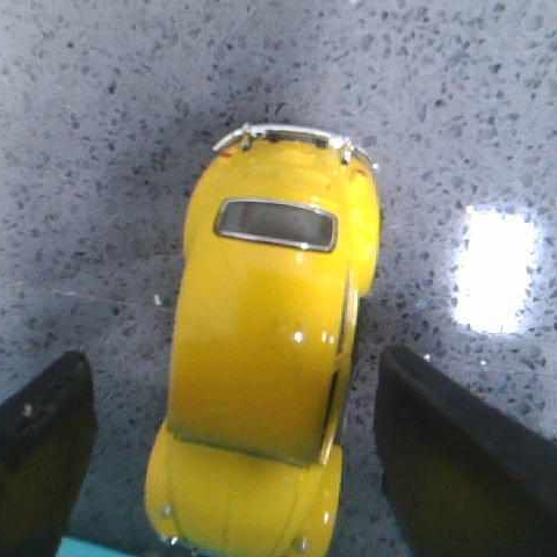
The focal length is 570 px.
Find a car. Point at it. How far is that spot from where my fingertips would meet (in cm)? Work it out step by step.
Where the fingertips would meet: at (227, 417), depth ≈ 11.6 cm
Car: at (283, 217), depth ≈ 11.3 cm
Ahead = object depth - fingertip depth = 11.3 - 11.6 = -0.3 cm
Right of the fingertips ≈ 1.1 cm
Down from the fingertips ≈ -4.0 cm
Total distance = √(ahead² + right² + down²) = √((-0.3)² + 1.1² + (-4.0)²) = 4.2 cm
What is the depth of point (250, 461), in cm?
11.6
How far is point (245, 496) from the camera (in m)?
0.117
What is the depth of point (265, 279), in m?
0.108
